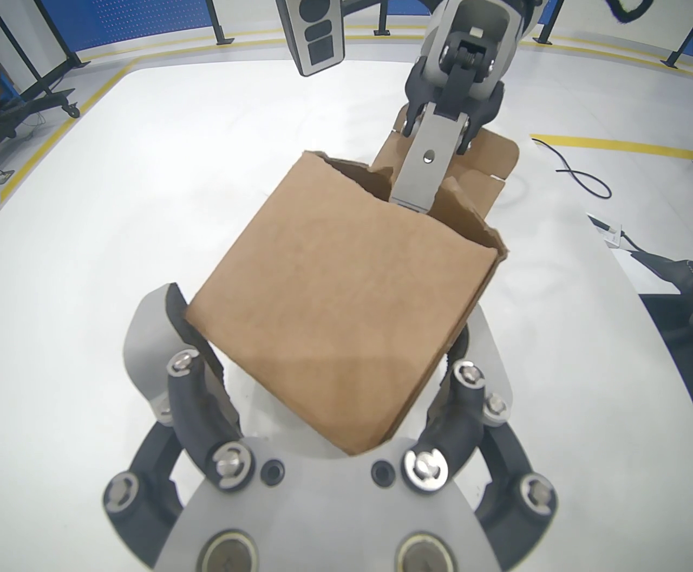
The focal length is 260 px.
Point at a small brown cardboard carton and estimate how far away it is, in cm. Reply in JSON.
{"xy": [342, 294], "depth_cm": 9.7}
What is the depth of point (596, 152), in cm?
125.1
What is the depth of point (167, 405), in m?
0.079
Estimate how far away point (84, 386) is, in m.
0.153
